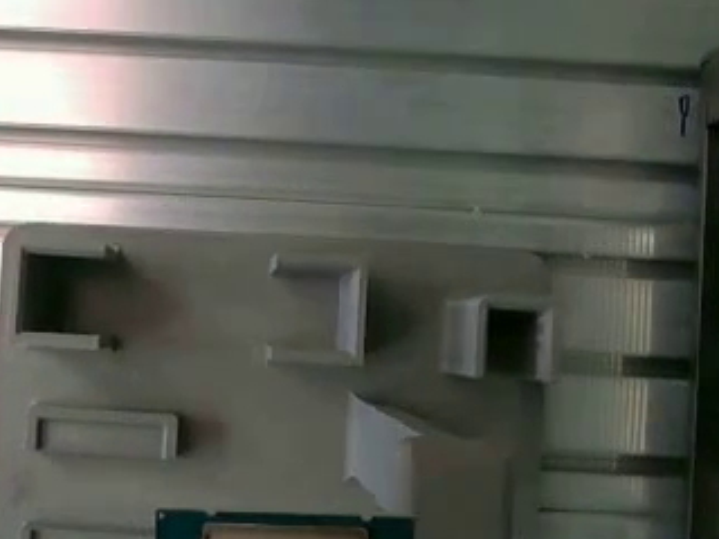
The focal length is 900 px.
Q1. Tell me the distance between the grey fixture seen at (210, 349) and the slatted table seen at (302, 77). Measure in centimeters. Answer in JSON.
A1. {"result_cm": 11.7}

Q2. Camera distance of pixel (304, 427)? Measure in centimeters. Answer in JSON.
A2. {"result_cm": 35.2}

Q3. Looking at this photo, what's the depth of the slatted table seen at (302, 77)? Measure in centimeters. Answer in JSON.
A3. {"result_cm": 36.7}

Q4. camera to pixel (425, 183) distance pls
Measure in centimeters. Answer in JSON.
A4. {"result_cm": 37.2}

Q5. Distance of the grey fixture seen at (210, 349) from the lens? Measure in centimeters. Answer in JSON.
A5. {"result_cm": 34.9}

Q6. Find the depth of pixel (14, 479). Measure in centimeters. Answer in JSON.
A6. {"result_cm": 33.4}

